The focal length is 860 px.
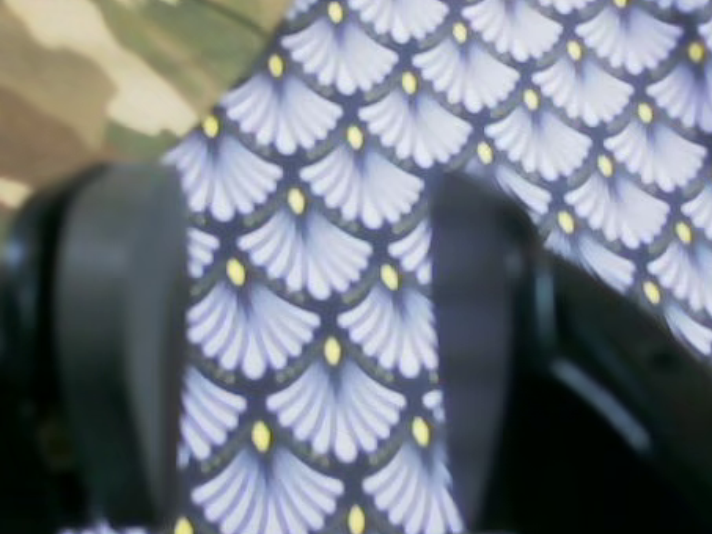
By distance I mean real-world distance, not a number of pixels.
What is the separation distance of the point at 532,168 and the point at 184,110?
99mm

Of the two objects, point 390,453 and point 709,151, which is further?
point 709,151

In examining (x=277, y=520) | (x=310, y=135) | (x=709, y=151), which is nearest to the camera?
(x=277, y=520)

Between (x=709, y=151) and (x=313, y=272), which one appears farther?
(x=709, y=151)

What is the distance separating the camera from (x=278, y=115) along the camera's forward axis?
22.3 cm

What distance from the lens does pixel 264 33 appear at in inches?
8.84

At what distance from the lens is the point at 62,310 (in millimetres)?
81

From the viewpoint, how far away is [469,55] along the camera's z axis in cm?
25.4

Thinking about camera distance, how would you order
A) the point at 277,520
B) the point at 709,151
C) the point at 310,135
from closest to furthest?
1. the point at 277,520
2. the point at 310,135
3. the point at 709,151

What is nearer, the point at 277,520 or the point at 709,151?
the point at 277,520

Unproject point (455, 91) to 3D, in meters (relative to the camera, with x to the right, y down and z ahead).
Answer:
(0.027, -0.049, 0.247)

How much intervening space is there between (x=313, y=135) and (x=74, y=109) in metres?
0.06

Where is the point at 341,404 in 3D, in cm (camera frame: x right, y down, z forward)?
(-0.4, 3.2, 19.9)

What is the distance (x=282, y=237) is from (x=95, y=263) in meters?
0.13

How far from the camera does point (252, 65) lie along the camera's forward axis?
0.743 ft

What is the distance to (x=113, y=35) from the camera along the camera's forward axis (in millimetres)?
209

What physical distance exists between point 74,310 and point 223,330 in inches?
4.51

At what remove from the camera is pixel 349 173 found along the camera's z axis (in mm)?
224

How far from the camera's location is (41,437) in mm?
85

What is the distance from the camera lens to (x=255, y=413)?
0.19m

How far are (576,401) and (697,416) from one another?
1.1 cm

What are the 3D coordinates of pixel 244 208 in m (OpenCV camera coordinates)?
(-0.028, -0.014, 0.209)

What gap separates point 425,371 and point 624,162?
0.317 ft
